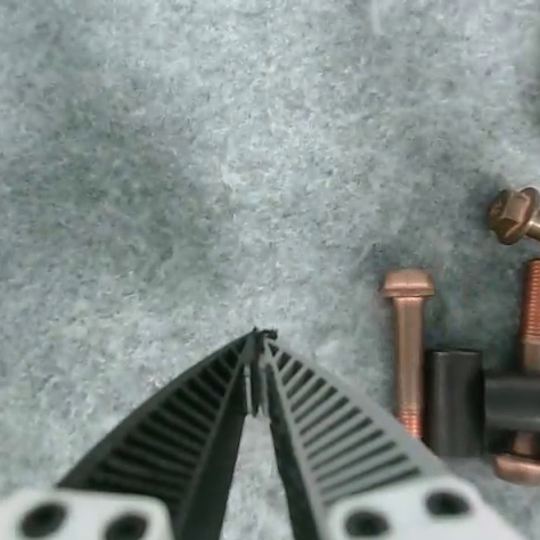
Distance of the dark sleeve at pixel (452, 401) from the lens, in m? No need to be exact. 0.17 m
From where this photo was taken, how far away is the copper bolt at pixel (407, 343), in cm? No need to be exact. 17 cm
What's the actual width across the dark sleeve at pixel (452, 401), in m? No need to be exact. 0.02 m
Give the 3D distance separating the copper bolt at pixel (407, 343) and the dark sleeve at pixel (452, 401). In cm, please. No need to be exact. 2 cm
